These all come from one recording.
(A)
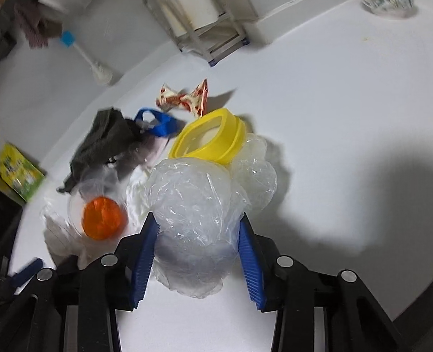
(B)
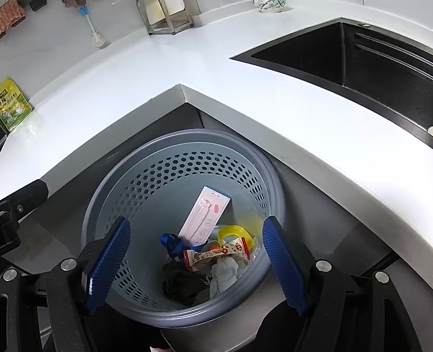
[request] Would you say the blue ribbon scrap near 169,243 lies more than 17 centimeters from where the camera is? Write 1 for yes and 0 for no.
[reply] 1
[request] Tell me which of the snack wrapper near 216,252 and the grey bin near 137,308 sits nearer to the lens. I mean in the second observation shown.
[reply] The closer one is the grey bin.
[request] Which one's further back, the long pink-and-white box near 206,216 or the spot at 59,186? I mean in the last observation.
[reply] The long pink-and-white box near 206,216 sits farther back.
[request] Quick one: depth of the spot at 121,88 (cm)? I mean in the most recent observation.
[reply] Depth: 36.0 centimeters.
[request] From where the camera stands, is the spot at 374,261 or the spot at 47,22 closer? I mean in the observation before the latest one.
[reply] the spot at 374,261
